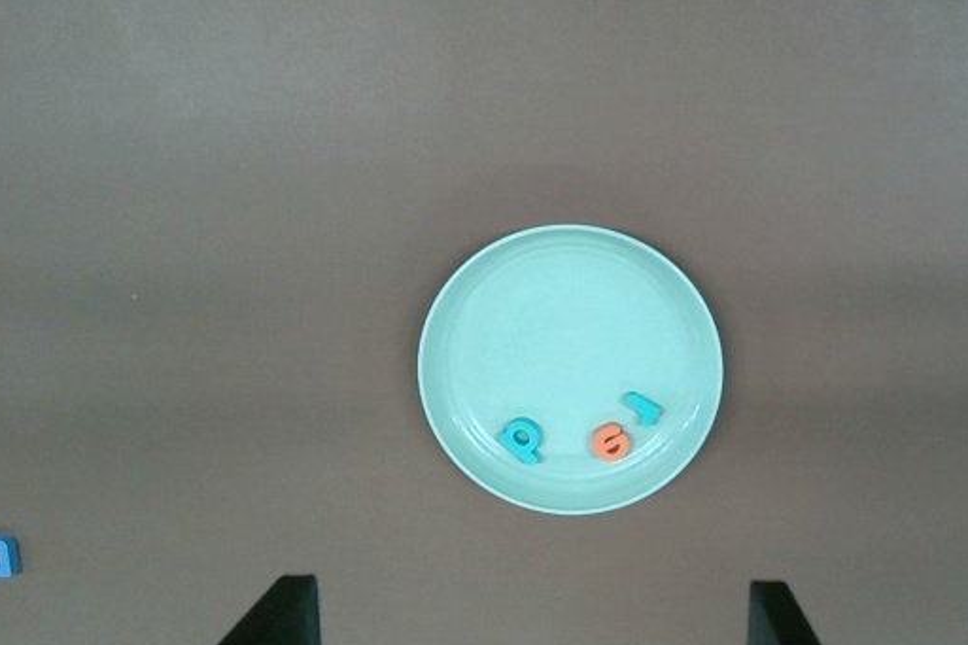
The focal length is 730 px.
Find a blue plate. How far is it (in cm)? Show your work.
Pixel: (570, 369)
Opposite edges: (418, 369), (721, 369)
Size in pixels = 721 - 418 = 303 px
Physical size ≈ 19.7 cm
Depth = focal length × physical size / size in pixels = 730 × 19.7 / 303 = 47.5 cm
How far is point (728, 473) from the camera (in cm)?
51.5
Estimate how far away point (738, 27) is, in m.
0.441
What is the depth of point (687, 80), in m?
0.450
